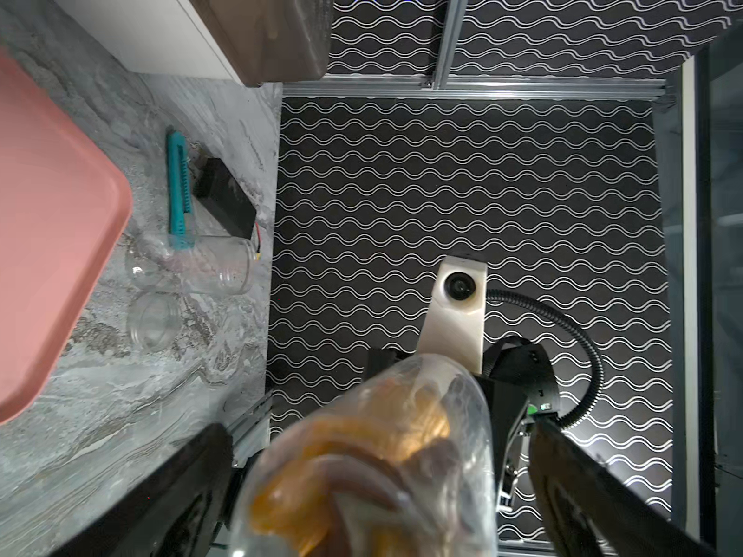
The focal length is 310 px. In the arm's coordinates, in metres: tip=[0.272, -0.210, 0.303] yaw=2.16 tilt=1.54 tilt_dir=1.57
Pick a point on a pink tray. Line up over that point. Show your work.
Pink tray: at (35, 192)
Going straight down, the gripper lands: left of the picture
Offset right in the picture ~ 0.157 m
Offset up in the picture ~ -0.081 m
Picture right, in the arm's axes = (cos(yaw), sin(yaw)) = (cos(2.16), sin(2.16)) = (-0.556, 0.831)
Picture up, in the arm's axes = (-sin(yaw), cos(yaw)) = (-0.831, -0.556)
Move = offset right * picture right + offset up * picture up = 0.157 * (-0.556, 0.831) + (-0.081) * (-0.831, -0.556) = (-0.020, 0.176) m
Goal = tip + move = (0.272, -0.210) + (-0.020, 0.176) = (0.252, -0.034) m
Distance to move = sqrt((-0.020)**2 + 0.176**2) = 0.177 m
Lined up before the move (within 0.02 m)? 0.177 >= 0.02, so no
